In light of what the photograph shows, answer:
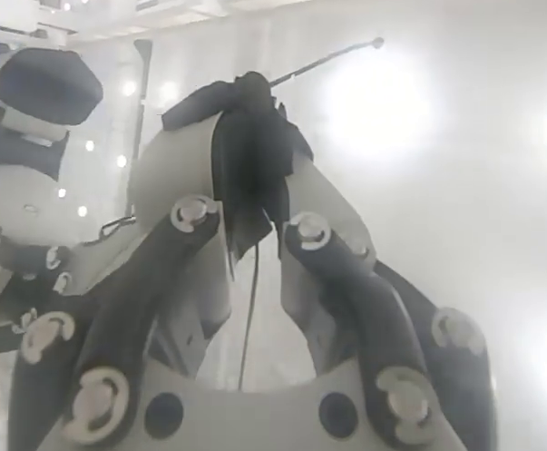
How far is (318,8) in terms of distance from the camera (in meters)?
2.743

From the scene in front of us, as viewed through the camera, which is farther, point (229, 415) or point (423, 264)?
point (423, 264)

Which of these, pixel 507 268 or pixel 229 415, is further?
pixel 507 268

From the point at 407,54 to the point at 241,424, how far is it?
2588mm

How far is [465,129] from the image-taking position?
2.077 meters

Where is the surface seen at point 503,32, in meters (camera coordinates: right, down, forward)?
(1.148, -0.970, 1.873)

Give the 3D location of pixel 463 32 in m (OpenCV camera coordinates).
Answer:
(1.023, -1.049, 2.020)

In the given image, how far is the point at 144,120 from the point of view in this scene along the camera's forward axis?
5.490m

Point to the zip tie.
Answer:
(323, 61)

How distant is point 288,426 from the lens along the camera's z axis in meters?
0.075

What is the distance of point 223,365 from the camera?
4.005 m

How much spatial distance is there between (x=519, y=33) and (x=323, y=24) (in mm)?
1362

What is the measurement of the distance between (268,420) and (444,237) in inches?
94.62

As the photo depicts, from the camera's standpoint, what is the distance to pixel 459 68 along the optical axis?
2059 millimetres

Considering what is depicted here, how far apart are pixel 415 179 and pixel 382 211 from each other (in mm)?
311

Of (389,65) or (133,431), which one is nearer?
(133,431)

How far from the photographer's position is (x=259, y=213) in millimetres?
143

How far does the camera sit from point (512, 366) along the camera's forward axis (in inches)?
80.59
